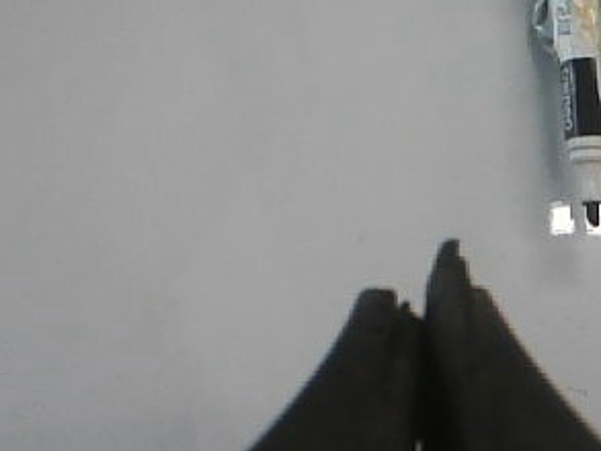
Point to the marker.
(577, 25)
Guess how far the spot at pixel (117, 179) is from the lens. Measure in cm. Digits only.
39.0
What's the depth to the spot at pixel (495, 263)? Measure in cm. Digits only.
36.1
